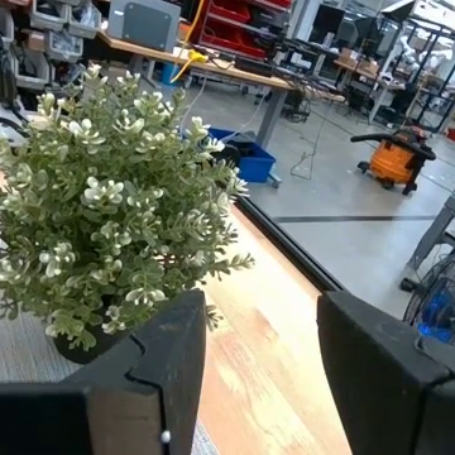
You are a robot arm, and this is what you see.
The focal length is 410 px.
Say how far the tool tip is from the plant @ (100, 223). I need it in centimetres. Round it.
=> 15
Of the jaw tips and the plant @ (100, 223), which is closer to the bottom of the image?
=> the jaw tips
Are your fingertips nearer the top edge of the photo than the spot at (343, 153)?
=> no
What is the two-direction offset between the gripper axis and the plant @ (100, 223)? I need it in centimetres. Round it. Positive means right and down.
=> [-8, 2]
